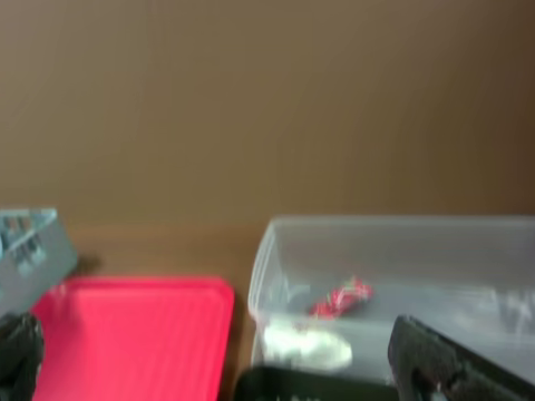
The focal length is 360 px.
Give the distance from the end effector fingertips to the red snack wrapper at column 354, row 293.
40.7 centimeters.
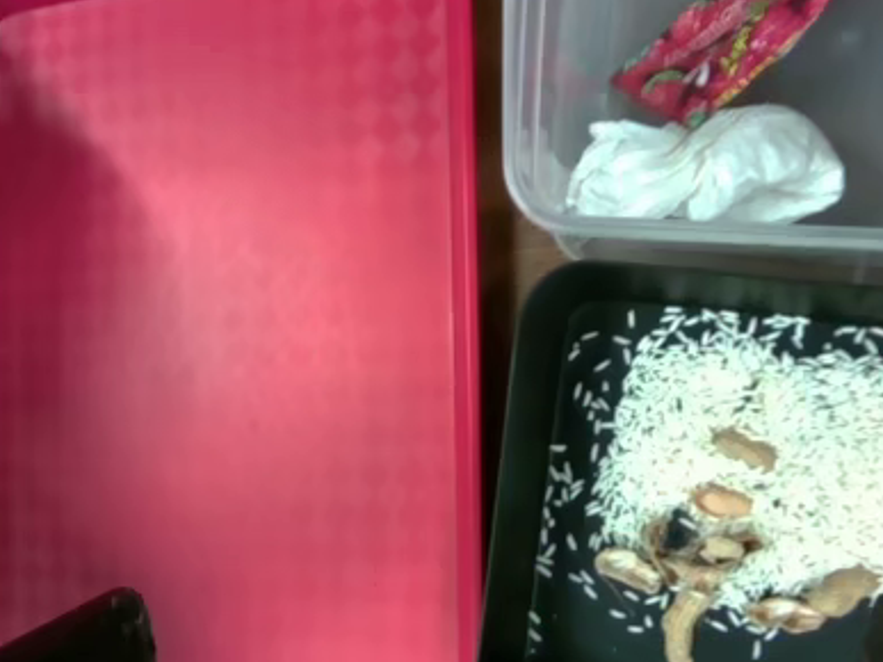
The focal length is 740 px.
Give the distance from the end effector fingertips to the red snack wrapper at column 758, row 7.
24.1 centimeters.
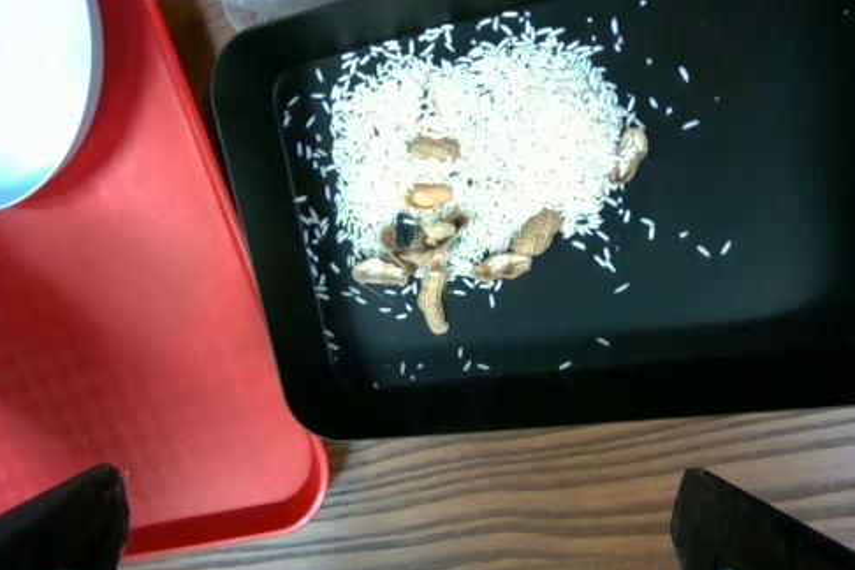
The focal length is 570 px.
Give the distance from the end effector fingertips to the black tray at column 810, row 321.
23.3 centimeters.
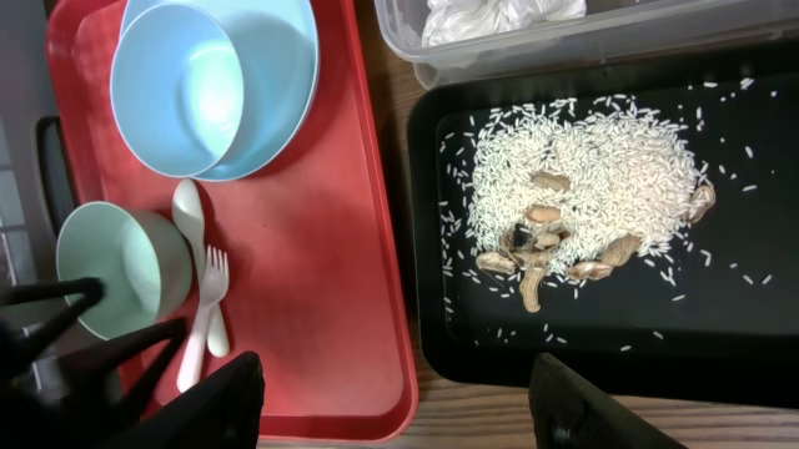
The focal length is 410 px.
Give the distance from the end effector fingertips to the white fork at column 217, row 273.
28.9 centimeters.
